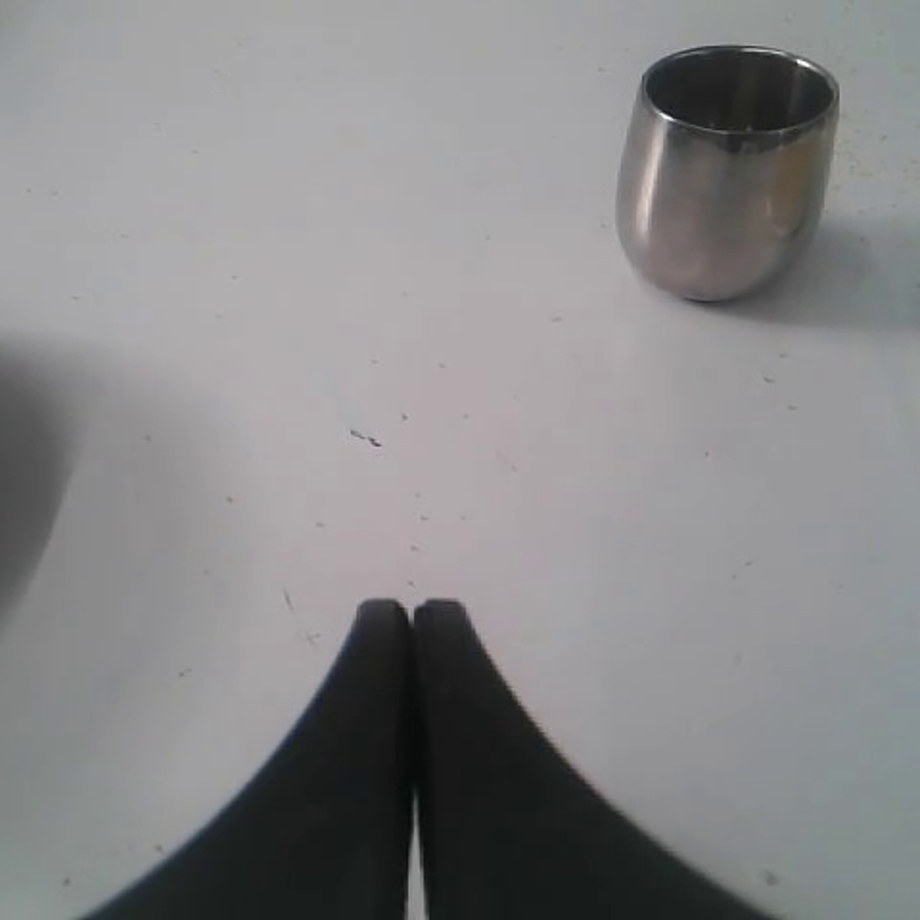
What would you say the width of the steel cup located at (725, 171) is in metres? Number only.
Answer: 0.070
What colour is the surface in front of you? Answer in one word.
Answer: White
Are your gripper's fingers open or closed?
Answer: Closed, or very nearly.
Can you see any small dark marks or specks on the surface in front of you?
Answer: Yes, several dark specks.
